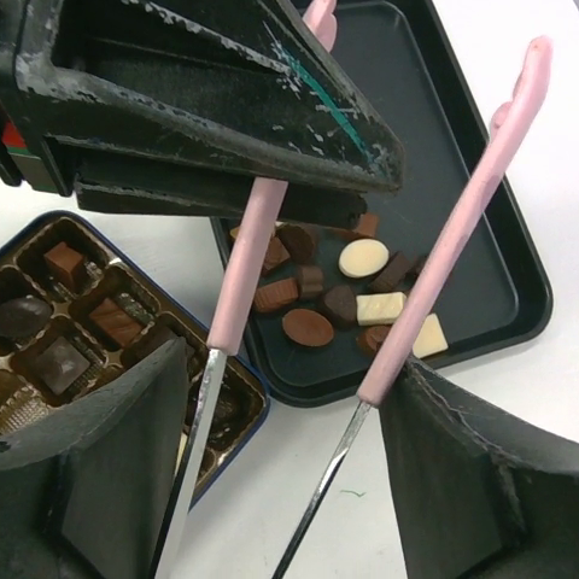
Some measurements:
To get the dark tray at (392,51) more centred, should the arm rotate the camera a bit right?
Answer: yes
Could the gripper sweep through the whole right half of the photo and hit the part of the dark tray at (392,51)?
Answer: yes
